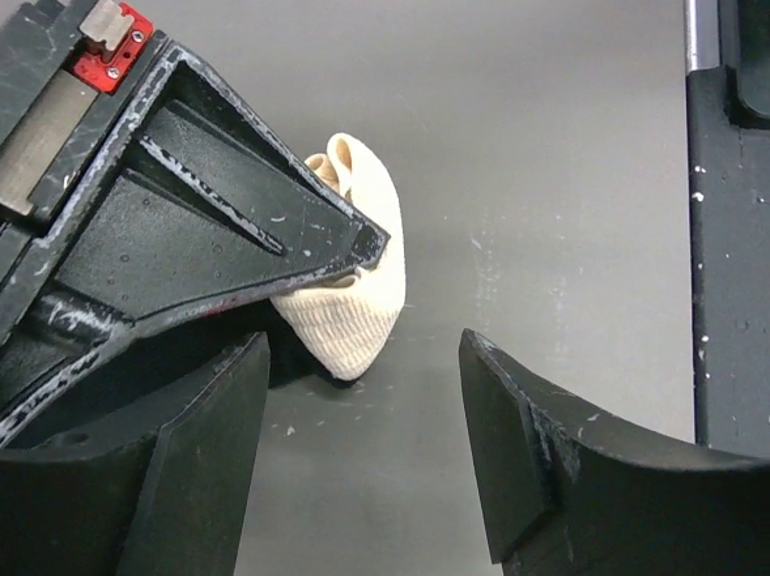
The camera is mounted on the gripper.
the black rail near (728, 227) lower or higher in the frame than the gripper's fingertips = higher
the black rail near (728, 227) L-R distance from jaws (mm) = right: 127
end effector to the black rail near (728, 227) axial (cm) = 4.7
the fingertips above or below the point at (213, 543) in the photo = above
